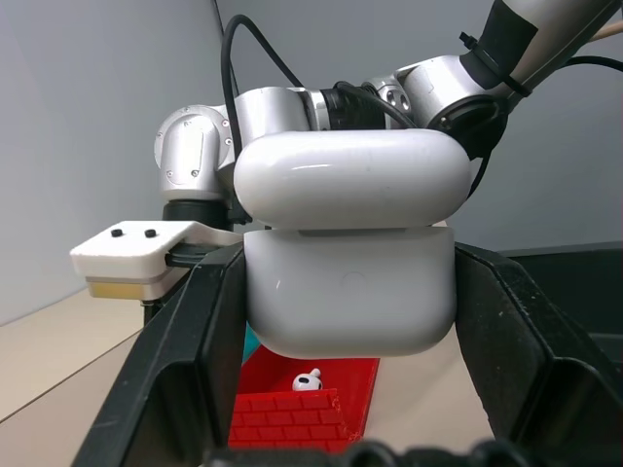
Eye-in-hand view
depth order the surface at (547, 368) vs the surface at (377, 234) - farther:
The surface at (377, 234).
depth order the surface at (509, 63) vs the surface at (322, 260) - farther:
The surface at (509, 63).
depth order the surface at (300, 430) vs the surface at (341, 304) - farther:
The surface at (300, 430).
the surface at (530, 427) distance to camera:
6.3 cm.
